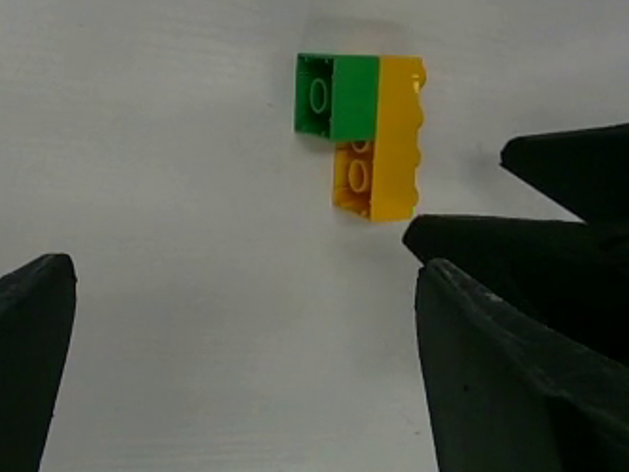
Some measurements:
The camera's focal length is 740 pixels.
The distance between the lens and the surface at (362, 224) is 322 millimetres.
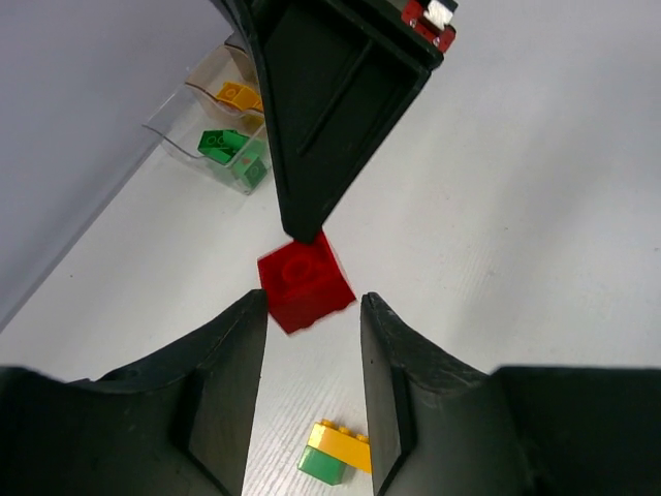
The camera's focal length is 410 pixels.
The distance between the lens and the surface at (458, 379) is 71 millimetres.
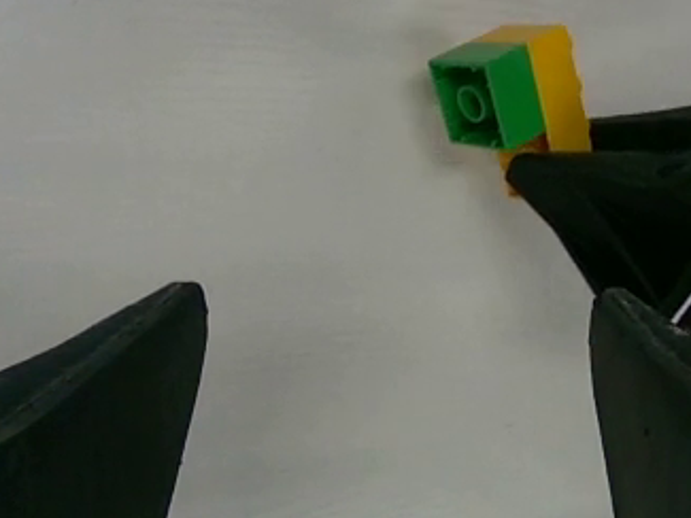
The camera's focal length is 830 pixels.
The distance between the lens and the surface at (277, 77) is 289 millimetres.
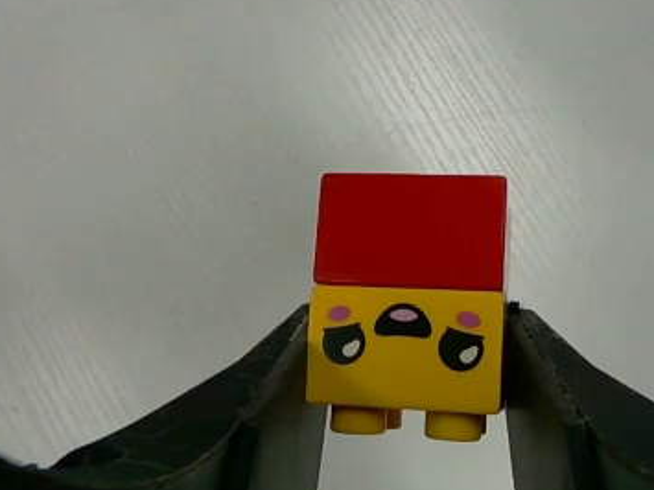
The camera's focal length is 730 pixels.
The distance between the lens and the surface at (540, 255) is 315 millimetres.
